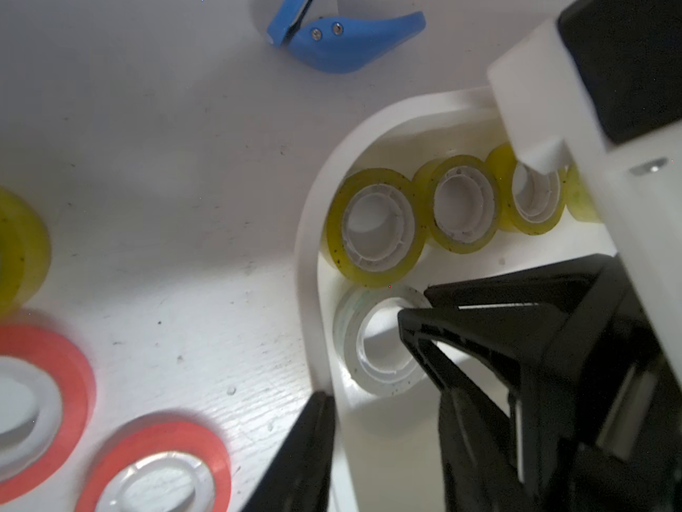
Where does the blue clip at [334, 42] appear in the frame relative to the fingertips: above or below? The blue clip at [334, 42] appears above the fingertips in the frame.
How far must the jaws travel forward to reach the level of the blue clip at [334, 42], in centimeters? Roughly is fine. It's 9 centimeters.
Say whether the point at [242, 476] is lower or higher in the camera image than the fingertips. The point at [242, 476] is lower in the camera image.
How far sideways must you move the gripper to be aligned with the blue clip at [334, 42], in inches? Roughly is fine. Probably 1 inch left.
